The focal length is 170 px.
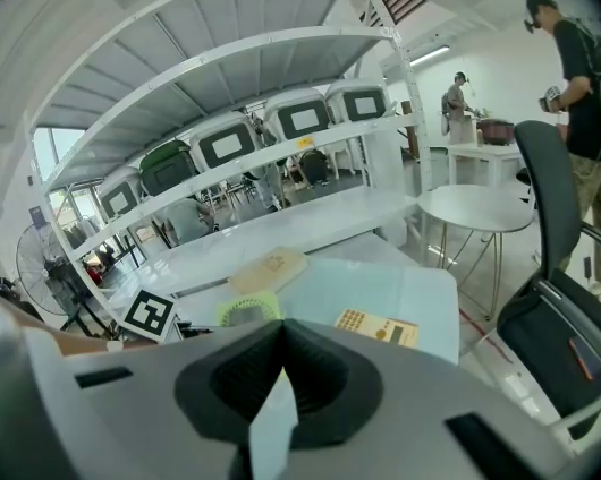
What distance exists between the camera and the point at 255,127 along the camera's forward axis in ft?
2.384

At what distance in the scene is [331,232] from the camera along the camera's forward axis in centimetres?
75.3

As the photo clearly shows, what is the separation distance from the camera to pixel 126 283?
0.815m

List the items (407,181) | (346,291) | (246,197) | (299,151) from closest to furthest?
(346,291), (299,151), (407,181), (246,197)

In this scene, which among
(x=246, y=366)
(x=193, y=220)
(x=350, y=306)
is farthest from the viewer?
(x=193, y=220)

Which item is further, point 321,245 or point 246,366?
point 321,245

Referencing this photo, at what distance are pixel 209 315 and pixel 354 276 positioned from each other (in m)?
0.434

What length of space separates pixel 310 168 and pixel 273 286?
311.1 cm

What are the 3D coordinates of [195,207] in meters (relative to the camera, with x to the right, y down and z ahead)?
(-1.282, -0.395, 1.839)

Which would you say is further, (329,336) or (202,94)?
(202,94)

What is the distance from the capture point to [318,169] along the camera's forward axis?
3205 millimetres

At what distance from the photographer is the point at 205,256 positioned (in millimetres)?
865

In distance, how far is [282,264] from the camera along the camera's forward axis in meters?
0.511

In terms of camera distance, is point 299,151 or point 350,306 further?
point 299,151

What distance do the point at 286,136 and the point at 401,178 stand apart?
101.6 centimetres

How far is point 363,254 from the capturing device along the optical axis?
49.87 inches

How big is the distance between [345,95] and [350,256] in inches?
40.55

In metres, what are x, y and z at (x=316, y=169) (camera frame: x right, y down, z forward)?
(0.338, -1.386, 3.197)

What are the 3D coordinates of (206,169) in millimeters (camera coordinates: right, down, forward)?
(-429, -330, 682)

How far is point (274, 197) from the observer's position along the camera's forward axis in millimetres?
2732

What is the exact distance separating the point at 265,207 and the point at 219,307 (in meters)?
2.623

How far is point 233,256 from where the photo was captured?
78.1cm

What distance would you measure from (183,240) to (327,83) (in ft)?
6.768
